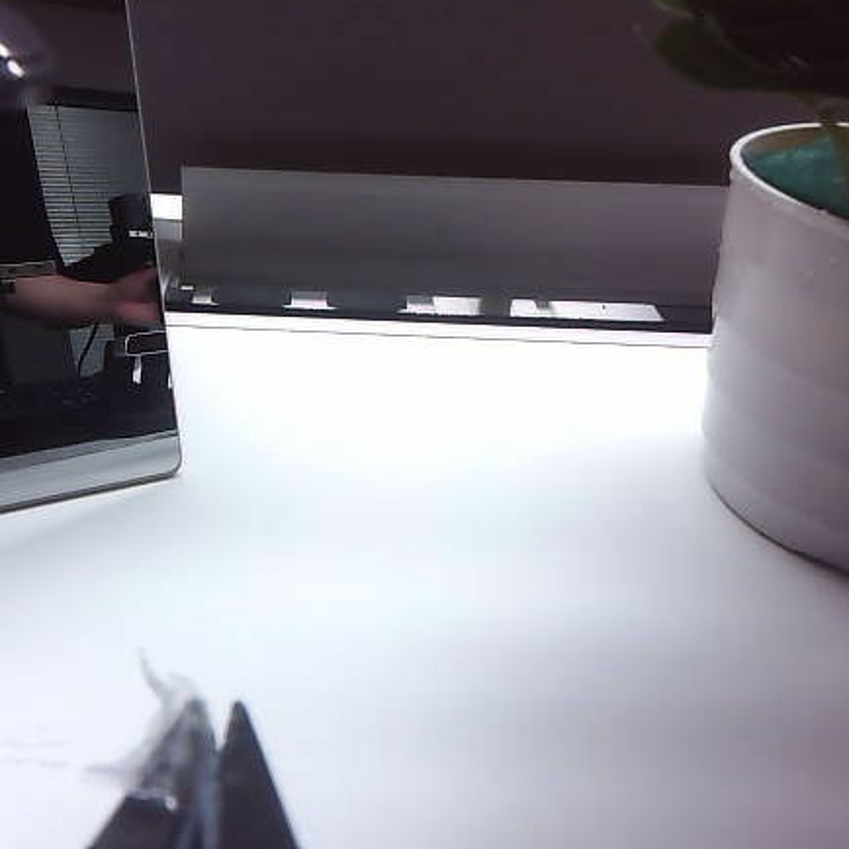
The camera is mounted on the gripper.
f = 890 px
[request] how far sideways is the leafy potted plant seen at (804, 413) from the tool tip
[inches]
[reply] 7.2 right
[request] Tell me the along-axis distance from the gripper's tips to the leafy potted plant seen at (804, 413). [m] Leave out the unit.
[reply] 0.204
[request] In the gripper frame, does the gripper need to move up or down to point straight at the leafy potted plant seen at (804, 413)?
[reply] down
